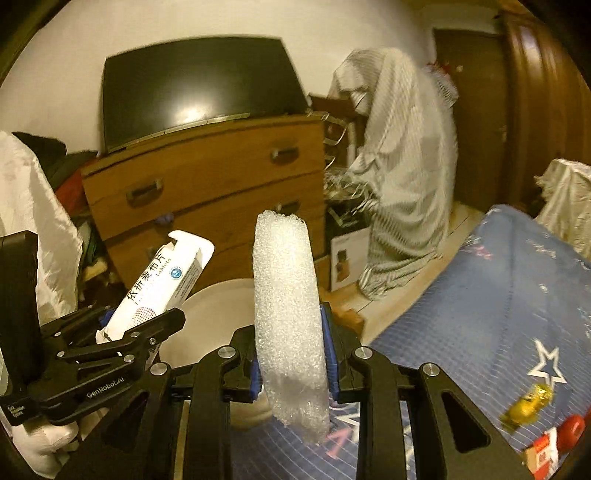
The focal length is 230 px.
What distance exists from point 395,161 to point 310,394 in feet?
3.862

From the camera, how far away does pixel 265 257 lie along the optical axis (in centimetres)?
10.3

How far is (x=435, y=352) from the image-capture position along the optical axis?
0.920ft

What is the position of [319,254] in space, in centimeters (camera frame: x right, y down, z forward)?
(10.2, 0.8, 94.9)

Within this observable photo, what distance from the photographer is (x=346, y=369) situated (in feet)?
0.235

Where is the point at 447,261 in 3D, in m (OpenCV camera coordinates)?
(0.965, 0.056, 1.207)

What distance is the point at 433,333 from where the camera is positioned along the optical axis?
310 millimetres

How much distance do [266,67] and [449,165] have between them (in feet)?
4.567

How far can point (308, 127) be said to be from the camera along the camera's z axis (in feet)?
2.139

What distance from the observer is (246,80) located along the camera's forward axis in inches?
27.11

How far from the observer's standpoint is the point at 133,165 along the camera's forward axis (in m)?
0.420

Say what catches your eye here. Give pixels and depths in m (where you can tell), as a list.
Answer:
- yellow wrapper (528, 403)
- blue bedspread (480, 314): 0.319 m

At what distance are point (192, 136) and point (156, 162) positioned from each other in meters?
0.113

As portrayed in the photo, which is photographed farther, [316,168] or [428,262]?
[428,262]

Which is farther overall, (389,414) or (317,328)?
(317,328)

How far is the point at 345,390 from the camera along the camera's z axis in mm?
63

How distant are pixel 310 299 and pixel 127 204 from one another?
576 mm

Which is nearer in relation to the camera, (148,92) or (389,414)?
(389,414)
